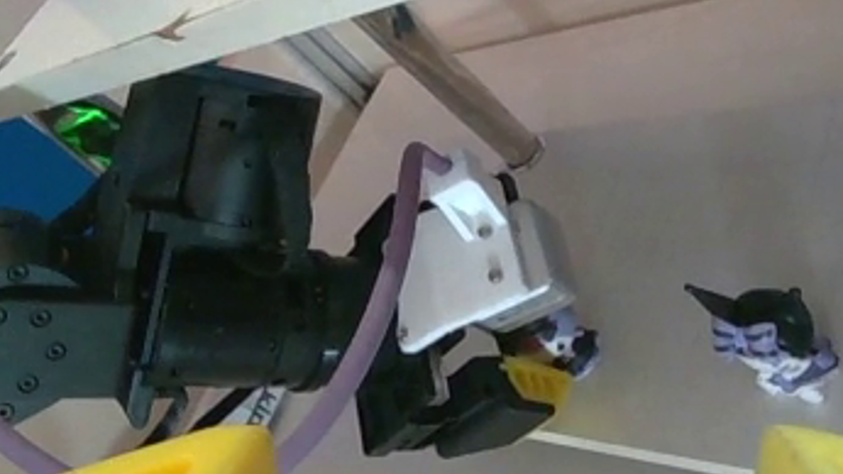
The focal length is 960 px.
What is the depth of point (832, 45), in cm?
61.8
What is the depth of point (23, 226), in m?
0.342
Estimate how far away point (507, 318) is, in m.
0.389
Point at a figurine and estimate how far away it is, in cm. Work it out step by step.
Position in the image: (766, 328)
Edges: (732, 356), (810, 311)
Apparent size = √((810 − 732)² + (356 − 311)²) = 90 px
Real size ≈ 3.6 cm
Distance from the camera = focal length × real size ÷ apparent size = 960 × 3.6 ÷ 90 = 38.4 cm
